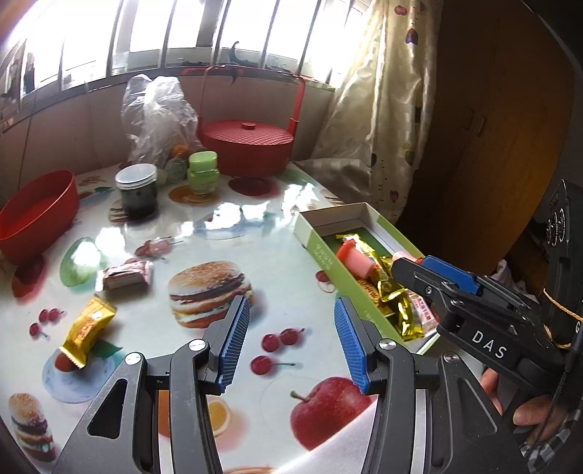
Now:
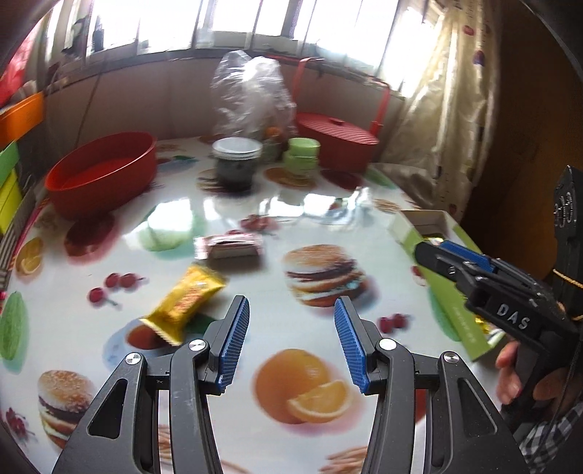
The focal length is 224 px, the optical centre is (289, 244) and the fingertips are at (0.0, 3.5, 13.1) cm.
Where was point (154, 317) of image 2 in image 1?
[66, 345]
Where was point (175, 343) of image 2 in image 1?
[82, 366]
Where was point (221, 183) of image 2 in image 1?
[127, 212]
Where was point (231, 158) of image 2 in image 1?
[128, 187]
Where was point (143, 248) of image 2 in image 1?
[63, 284]
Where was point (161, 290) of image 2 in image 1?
[71, 322]
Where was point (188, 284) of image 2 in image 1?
[87, 315]
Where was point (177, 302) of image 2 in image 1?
[80, 331]
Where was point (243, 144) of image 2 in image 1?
[141, 170]
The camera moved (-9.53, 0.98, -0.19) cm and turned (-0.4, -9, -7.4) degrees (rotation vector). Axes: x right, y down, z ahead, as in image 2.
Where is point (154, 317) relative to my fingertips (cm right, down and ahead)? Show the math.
Match in image 1: (66, 345)
Lens distortion: too large to triangulate
Depth ~ 15.0 cm
Right of the camera ~ -10.9 cm
Down from the camera ~ 5.9 cm
Offset = (right, down, depth) - fingertips = (-10.9, 5.9, 15.0) - (0.0, 3.5, 13.1) = (-10.9, 2.4, 1.9) cm
Would closing now pinch that exact spot? no
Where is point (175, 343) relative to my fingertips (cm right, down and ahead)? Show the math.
Match in image 1: (82, 366)
Lens distortion: too large to triangulate
Depth ~ 14.5 cm
Right of the camera ~ -8.8 cm
Down from the camera ~ 7.6 cm
Offset = (right, down, depth) - fingertips = (-8.8, 7.6, 14.5) - (0.0, 3.5, 13.1) = (-8.8, 4.1, 1.4) cm
Would closing now pinch that exact spot? no
